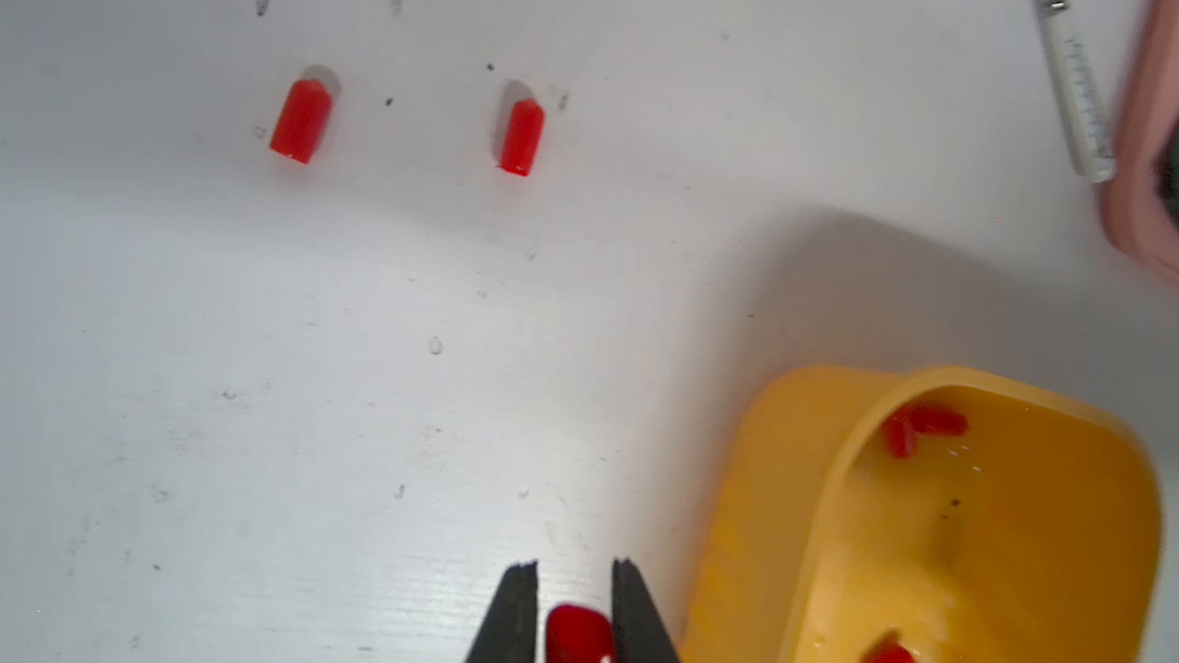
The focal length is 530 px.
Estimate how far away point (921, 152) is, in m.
0.239
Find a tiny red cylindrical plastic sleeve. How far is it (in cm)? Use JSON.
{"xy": [527, 118], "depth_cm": 18.0}
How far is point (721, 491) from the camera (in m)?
0.216
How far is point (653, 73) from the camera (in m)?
0.201
